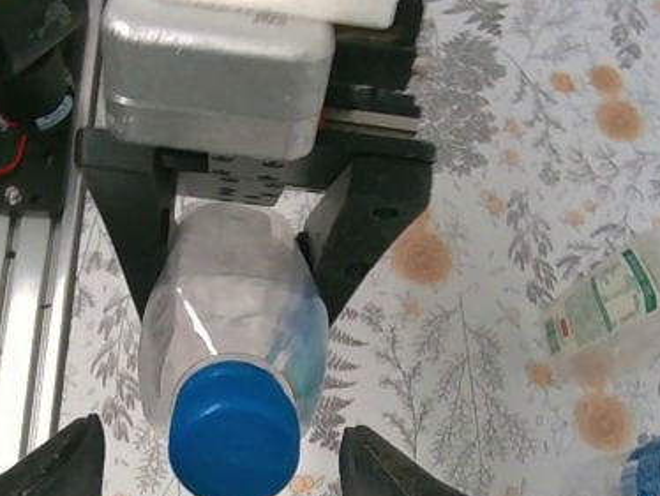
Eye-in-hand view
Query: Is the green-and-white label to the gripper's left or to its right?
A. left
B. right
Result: B
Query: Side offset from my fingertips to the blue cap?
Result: Right by 0.3 cm.
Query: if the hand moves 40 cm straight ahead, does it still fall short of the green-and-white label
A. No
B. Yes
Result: A
